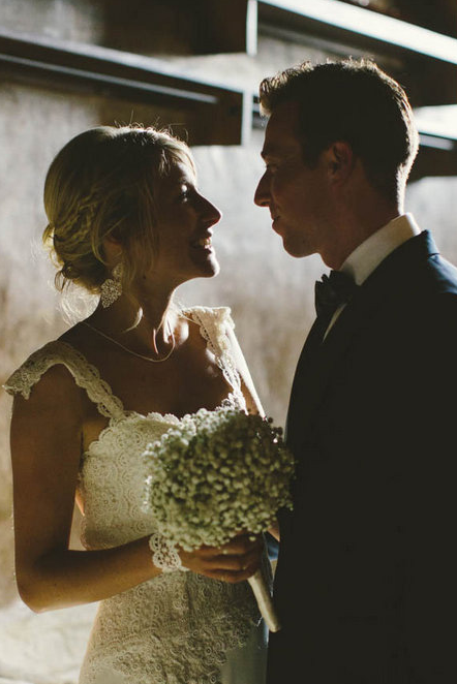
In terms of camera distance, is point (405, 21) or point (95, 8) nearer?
point (95, 8)

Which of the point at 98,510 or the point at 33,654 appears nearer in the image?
the point at 98,510

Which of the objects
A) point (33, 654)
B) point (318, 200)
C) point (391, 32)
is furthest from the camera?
point (391, 32)

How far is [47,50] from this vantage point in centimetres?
295

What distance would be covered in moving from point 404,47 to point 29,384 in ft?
10.5

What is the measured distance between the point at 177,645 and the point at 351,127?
0.98m

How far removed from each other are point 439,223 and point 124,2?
2845 millimetres

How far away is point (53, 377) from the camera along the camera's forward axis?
73.1 inches

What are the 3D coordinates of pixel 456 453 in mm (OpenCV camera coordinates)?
(322, 158, 1443)

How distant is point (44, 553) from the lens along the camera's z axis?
180 centimetres

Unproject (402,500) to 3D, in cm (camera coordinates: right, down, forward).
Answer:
(26, 23, 150)

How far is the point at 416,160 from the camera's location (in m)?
5.05

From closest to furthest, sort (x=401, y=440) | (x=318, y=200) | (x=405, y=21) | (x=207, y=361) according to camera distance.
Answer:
1. (x=401, y=440)
2. (x=318, y=200)
3. (x=207, y=361)
4. (x=405, y=21)

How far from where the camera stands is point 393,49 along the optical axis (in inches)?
188

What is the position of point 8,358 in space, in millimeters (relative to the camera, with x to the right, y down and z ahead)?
(-707, 52, 3241)

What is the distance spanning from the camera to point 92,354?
196cm

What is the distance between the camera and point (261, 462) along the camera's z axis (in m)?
1.51

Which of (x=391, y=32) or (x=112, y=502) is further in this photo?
(x=391, y=32)

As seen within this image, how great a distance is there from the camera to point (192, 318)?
2259 mm

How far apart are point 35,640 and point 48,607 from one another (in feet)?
4.90

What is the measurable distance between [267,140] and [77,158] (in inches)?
14.4

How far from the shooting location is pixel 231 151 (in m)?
4.23

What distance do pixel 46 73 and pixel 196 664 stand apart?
2100 millimetres
